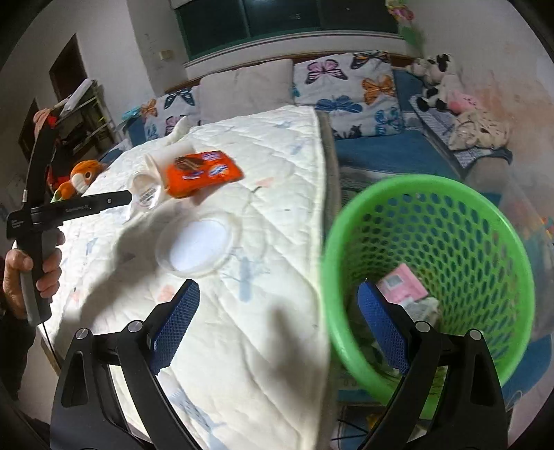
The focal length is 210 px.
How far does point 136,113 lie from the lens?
128.7 cm

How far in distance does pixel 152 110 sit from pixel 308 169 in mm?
1371

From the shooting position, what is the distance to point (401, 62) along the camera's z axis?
2.718 feet

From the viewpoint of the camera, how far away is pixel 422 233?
27.4 centimetres

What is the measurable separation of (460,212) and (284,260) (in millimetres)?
250

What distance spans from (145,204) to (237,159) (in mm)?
175

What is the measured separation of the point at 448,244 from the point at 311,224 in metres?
0.233

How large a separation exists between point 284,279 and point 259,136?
325 millimetres

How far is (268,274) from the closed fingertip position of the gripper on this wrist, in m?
0.058

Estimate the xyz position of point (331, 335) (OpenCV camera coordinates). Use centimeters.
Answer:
(3.9, 8.2, 13.8)

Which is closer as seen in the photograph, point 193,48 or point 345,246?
point 345,246

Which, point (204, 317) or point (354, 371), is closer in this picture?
point (354, 371)

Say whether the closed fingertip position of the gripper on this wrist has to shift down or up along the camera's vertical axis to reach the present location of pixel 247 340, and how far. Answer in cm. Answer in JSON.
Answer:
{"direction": "down", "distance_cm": 5.5}

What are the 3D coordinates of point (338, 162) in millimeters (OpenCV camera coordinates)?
(254, -256, 853)

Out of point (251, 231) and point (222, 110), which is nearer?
point (251, 231)

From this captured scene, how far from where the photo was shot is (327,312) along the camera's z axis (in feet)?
0.491

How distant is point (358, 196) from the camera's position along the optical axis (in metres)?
0.216

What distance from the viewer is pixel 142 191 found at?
0.293 metres

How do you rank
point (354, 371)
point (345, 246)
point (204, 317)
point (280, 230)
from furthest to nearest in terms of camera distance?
point (280, 230) → point (345, 246) → point (204, 317) → point (354, 371)

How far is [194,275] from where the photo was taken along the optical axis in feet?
0.656

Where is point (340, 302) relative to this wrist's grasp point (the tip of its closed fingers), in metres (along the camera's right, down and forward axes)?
(0.046, 0.024, 0.022)

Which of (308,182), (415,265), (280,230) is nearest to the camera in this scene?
(280,230)

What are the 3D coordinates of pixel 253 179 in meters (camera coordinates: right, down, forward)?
(-0.036, -0.062, 0.297)

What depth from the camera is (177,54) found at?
1406 mm

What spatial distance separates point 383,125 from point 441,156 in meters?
0.345

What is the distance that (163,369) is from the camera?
0.439ft

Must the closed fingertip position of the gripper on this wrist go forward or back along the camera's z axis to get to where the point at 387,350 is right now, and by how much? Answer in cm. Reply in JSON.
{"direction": "back", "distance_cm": 5.9}
